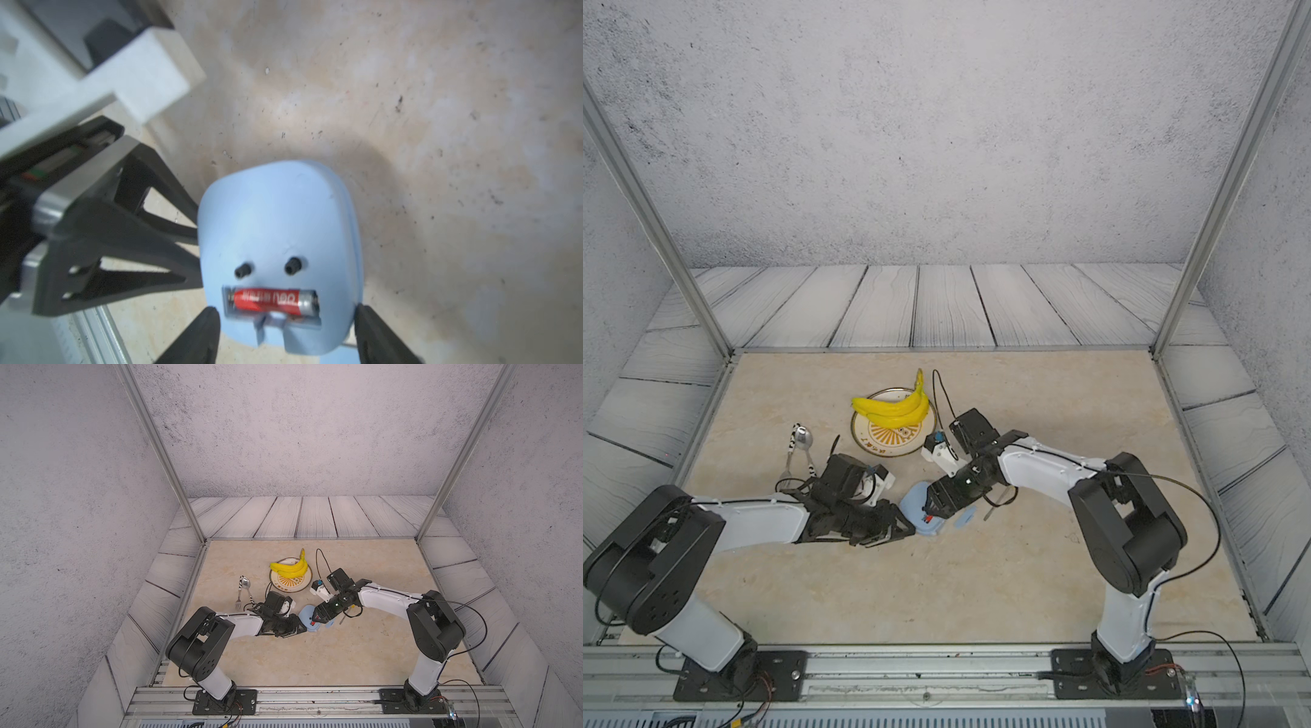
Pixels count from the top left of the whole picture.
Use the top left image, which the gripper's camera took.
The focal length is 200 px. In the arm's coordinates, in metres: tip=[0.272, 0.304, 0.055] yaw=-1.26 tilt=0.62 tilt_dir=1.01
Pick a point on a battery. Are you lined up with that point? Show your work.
Battery: at (275, 301)
Spot straight below the gripper: (289, 309)
Error right in the picture ~ -0.008 m
Error up in the picture ~ 0.002 m
Picture right, in the arm's axes = (cos(yaw), sin(yaw)) = (cos(-1.26), sin(-1.26)) = (0.306, -0.952)
Picture up, in the arm's axes = (-sin(yaw), cos(yaw)) = (0.952, 0.306)
Move = error right * picture right + error up * picture up = -0.008 * (0.306, -0.952) + 0.002 * (0.952, 0.306) = (-0.001, 0.008) m
Target = tip + move = (0.272, 0.304) + (-0.001, 0.008) = (0.271, 0.312) m
Length of the move = sqrt((-0.001)**2 + 0.008**2) = 0.008 m
Lined up (within 0.02 m)? 0.008 < 0.02, so yes
